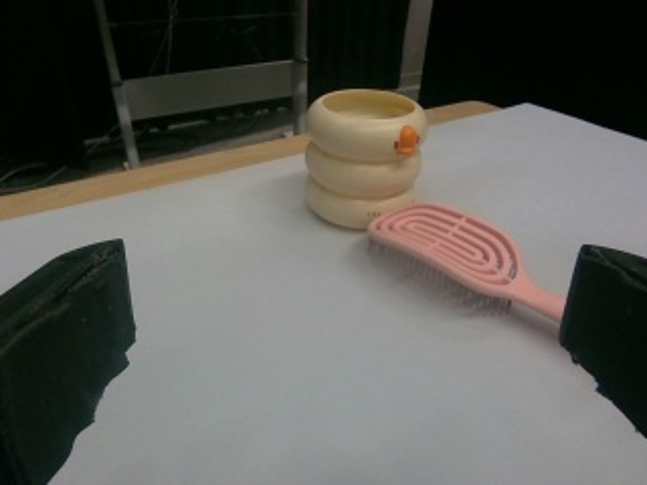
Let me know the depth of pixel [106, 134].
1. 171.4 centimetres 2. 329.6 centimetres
1
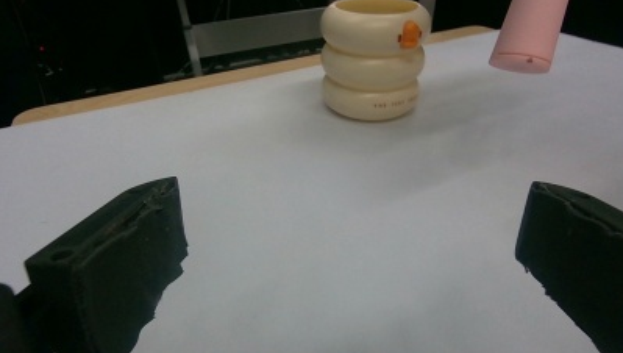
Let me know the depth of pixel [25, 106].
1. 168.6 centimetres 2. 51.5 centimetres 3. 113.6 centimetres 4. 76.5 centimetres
3
